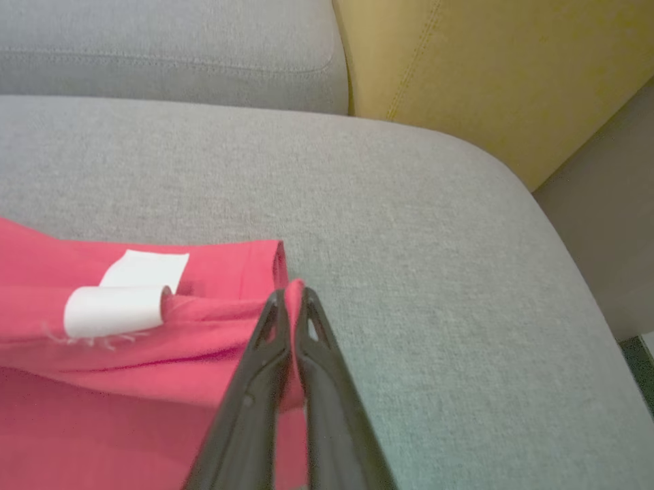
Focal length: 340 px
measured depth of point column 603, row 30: 343mm
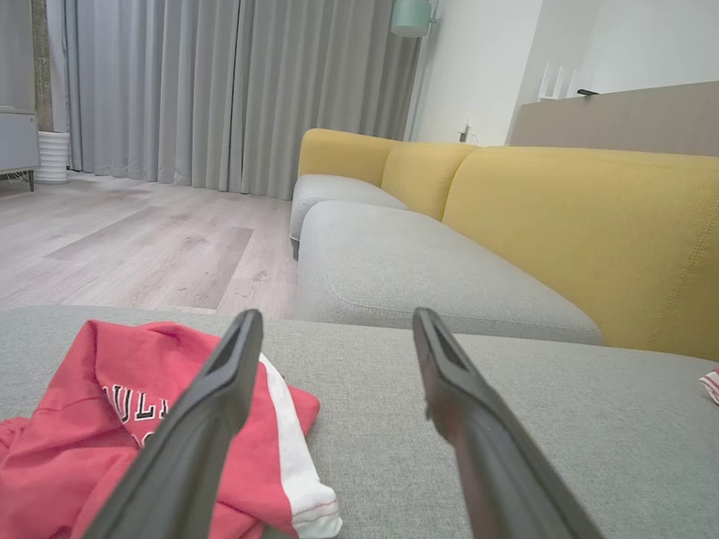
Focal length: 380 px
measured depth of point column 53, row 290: 1155mm
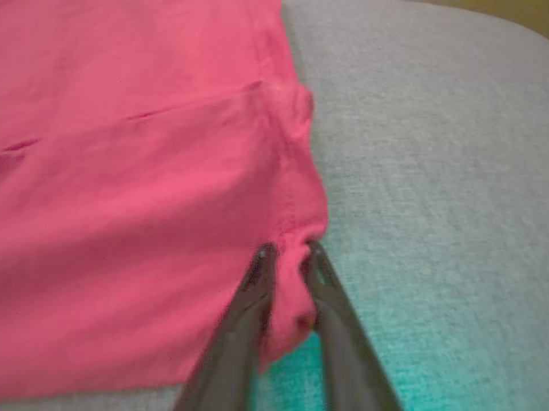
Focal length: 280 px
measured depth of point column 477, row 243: 109mm
